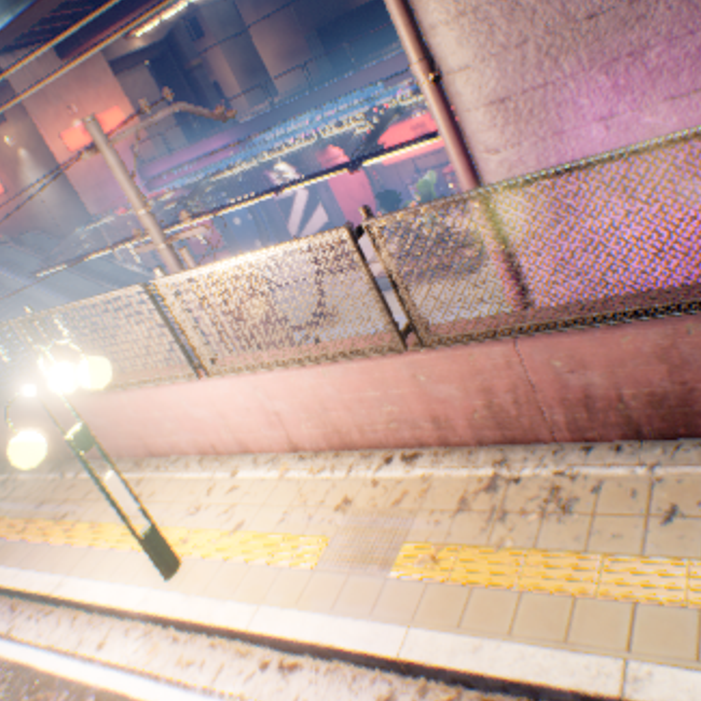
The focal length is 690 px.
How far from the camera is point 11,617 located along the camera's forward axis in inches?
290

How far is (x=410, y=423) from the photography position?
6.26 m

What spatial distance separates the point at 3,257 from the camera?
36563mm

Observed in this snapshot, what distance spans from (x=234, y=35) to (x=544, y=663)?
59.7m

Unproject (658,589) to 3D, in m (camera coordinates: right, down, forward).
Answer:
(1.79, 1.37, 4.32)

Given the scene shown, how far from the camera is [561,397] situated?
5.39 metres

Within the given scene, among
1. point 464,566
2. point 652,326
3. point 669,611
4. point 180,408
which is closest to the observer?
point 669,611

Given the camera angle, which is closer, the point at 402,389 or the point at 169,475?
the point at 402,389

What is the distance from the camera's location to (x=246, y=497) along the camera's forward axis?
7004 mm

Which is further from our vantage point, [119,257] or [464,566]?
[119,257]

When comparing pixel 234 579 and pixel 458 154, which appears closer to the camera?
pixel 234 579

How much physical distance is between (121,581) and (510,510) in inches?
149

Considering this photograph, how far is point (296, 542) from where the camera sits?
6086mm

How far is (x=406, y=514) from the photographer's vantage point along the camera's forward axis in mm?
5794

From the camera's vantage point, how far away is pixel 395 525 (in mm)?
5740

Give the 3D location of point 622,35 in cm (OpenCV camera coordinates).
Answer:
(205, -242, 519)

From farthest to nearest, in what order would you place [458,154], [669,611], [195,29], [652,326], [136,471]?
[195,29] → [136,471] → [458,154] → [652,326] → [669,611]

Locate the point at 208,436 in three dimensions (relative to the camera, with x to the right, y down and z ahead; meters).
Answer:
(-1.63, 0.94, 7.79)

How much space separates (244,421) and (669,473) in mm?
4048

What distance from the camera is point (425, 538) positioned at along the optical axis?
548 cm

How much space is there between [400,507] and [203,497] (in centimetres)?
245

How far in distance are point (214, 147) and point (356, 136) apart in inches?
328

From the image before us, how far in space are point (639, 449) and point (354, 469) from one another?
2506 millimetres
